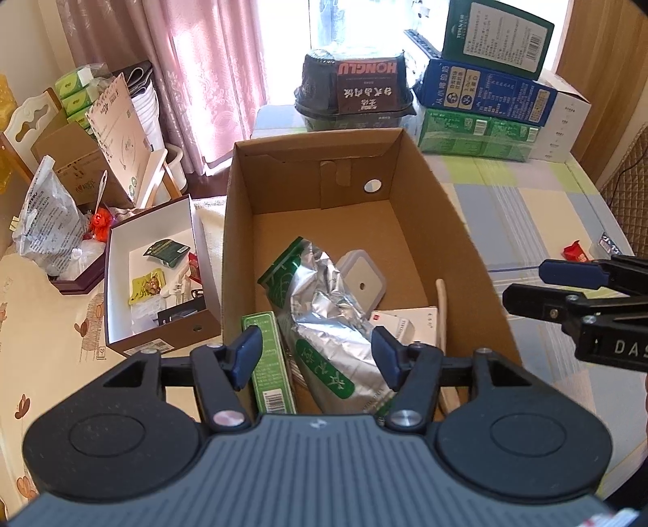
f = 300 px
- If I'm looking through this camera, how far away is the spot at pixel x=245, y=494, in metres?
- ~0.038 m
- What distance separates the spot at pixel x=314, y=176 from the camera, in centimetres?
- ~37.8 cm
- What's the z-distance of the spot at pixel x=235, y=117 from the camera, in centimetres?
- ~142.5 cm
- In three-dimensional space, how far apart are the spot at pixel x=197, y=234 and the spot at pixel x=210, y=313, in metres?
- ~0.226 m
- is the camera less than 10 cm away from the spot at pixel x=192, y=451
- yes
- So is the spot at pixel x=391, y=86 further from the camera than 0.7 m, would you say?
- no
